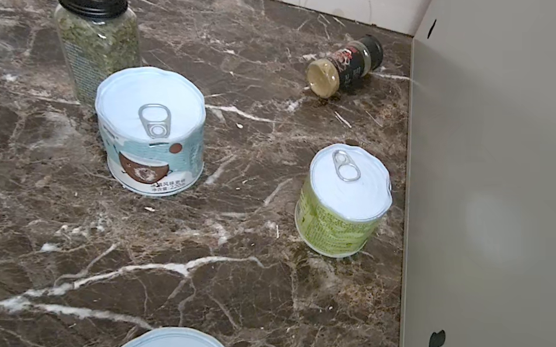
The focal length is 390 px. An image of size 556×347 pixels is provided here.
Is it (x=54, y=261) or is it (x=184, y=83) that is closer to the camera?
(x=54, y=261)

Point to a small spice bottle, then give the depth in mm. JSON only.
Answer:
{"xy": [344, 67], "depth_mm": 459}

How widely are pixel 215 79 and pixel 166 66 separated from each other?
4.7 cm

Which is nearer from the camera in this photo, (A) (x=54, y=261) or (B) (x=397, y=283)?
(A) (x=54, y=261)

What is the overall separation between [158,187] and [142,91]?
2.78 inches

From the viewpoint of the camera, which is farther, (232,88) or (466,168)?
(232,88)

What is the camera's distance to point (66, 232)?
329 millimetres

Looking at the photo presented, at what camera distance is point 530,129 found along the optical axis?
21.1 cm

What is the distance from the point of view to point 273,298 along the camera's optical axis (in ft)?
1.055

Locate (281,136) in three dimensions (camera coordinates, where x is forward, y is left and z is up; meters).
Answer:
(0.427, -0.008, 0.034)

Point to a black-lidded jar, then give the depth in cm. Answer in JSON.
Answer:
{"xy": [96, 28], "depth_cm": 33.5}

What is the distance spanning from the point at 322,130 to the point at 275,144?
59mm

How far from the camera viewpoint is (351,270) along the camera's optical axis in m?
0.346

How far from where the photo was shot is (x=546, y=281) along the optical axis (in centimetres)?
16.1

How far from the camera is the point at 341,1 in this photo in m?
0.607

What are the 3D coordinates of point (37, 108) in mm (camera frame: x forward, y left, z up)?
(392, 194, 48)

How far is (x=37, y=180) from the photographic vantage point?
0.352 metres

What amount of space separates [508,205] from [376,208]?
11.8cm

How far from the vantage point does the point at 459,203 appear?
0.911 feet
